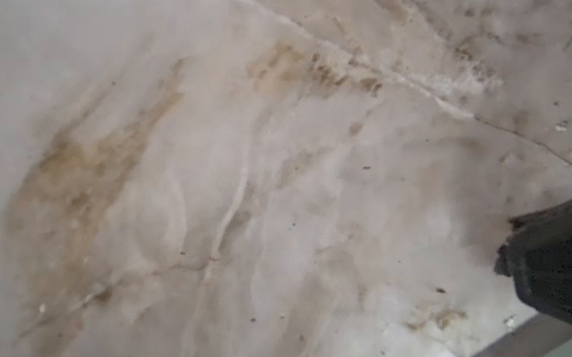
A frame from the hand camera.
[request] Compared with the surface at <497, 241>, is the surface at <75, 132> farther from the camera?
(A) Yes
(B) No
[reply] (B)
[request] Say the depth of the surface at <189, 353>.
(A) 13.7 centimeters
(B) 9.6 centimeters
[reply] (B)
[request] How far away does the surface at <425, 351> sit from the point where this was shot?
(A) 24.0 centimeters
(B) 11.1 centimeters
(C) 111.5 centimeters
(D) 51.7 centimeters
[reply] (B)
[request] What's the range from the camera to the surface at <533, 304>?
(A) 6.8 centimeters
(B) 10.7 centimeters
(C) 4.3 centimeters
(D) 16.8 centimeters
[reply] (B)
